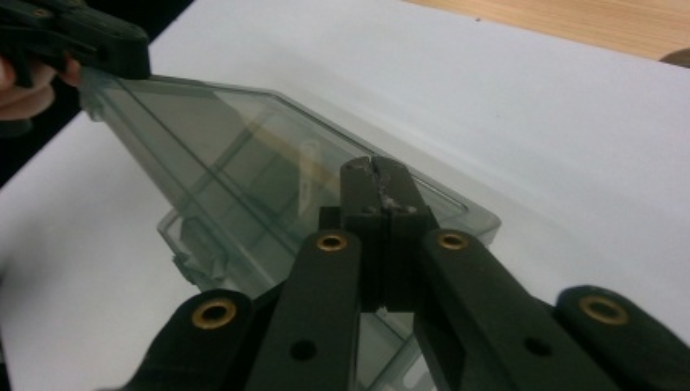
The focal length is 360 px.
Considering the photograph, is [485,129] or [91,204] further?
[91,204]

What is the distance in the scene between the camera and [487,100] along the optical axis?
0.859 ft

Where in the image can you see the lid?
(220, 139)

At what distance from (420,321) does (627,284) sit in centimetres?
16.6

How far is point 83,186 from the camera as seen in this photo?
405 millimetres

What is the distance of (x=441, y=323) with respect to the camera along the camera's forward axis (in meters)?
0.071

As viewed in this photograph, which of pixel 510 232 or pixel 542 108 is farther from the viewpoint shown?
pixel 542 108

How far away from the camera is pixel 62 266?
35.4 cm

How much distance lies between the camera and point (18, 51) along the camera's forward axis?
7.25 inches

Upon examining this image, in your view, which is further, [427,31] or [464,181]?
[427,31]

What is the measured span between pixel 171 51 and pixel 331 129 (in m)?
0.318

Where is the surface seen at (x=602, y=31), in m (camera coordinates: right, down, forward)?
(0.205, -0.129, 0.278)

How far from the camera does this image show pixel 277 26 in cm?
40.8

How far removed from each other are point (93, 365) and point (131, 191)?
0.166 meters

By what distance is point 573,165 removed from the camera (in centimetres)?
21.9

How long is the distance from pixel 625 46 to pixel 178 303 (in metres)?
0.398

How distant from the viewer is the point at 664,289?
17.5 cm

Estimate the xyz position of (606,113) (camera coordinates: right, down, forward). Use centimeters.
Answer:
(16.8, -5.3, 22.6)
